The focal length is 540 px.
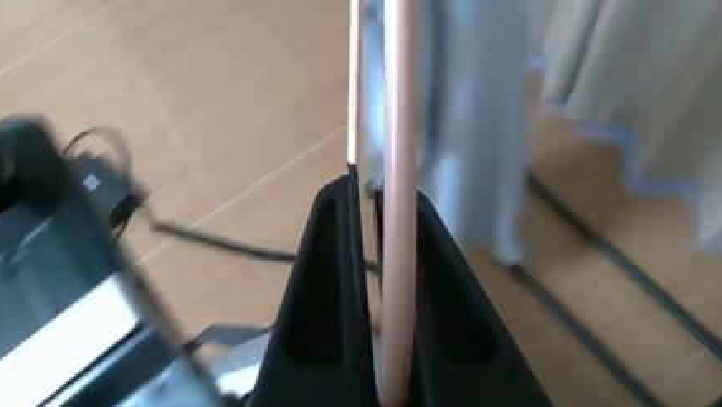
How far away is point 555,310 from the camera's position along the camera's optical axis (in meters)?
1.018

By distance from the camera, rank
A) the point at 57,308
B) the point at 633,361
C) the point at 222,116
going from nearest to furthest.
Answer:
the point at 57,308 → the point at 633,361 → the point at 222,116

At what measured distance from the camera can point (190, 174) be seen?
1.271m

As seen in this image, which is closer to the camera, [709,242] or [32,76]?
[709,242]

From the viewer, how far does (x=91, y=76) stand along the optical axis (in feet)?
4.699

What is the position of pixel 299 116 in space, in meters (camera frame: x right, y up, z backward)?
(-0.147, 0.205, -1.279)

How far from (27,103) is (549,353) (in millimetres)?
1454

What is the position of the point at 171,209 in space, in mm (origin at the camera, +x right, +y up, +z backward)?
(-449, -14, -1244)

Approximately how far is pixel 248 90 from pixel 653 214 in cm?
93.4

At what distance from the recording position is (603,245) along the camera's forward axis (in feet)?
3.450

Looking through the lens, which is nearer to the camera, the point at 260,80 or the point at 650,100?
the point at 650,100

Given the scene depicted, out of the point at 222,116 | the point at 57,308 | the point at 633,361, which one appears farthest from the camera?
the point at 222,116

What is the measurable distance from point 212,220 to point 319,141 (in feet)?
1.008

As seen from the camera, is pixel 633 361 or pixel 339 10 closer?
pixel 633 361

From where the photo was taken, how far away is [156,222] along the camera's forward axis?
1.239 meters

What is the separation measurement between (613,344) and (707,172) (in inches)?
13.65

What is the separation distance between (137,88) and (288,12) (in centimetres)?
44.2

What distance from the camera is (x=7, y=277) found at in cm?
41.5

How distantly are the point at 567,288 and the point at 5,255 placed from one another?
92.6 cm

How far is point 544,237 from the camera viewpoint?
1.080 metres

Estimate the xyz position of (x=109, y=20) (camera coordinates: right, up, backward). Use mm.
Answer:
(-714, 519, -1496)

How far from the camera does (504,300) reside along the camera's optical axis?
104.6 centimetres

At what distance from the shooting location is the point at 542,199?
43.63 inches
